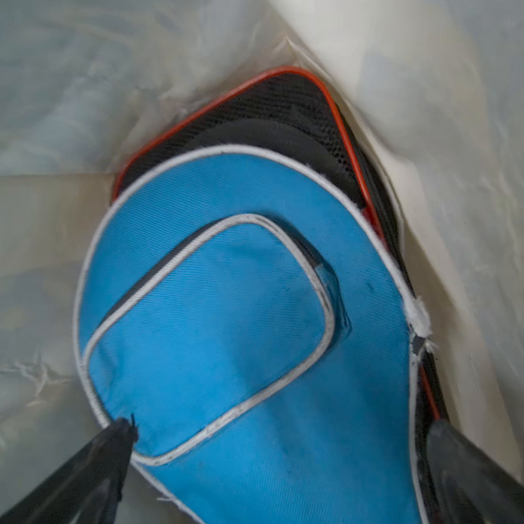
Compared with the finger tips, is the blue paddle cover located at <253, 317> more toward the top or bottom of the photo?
Top.

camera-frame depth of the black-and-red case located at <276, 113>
0.152 m.

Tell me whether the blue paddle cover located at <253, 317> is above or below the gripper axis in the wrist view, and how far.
0.001 m up.

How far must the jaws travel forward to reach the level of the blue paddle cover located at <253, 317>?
0.057 m.

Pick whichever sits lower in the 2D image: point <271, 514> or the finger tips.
Point <271, 514>.

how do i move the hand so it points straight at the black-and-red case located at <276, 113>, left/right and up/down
0.002 m to the left, 0.085 m up.

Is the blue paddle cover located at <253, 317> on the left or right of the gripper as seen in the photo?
Left.

